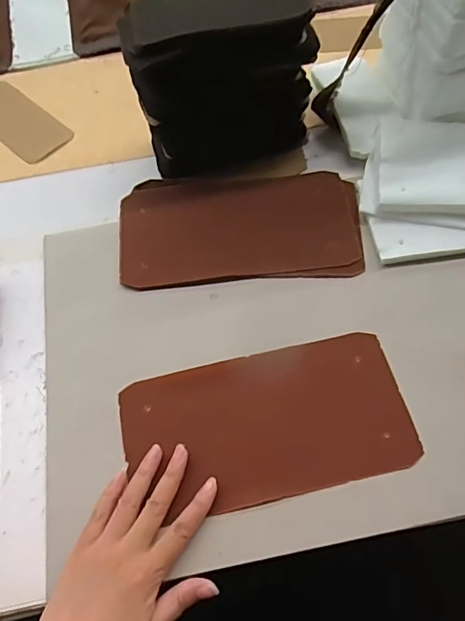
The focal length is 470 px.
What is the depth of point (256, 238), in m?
0.527
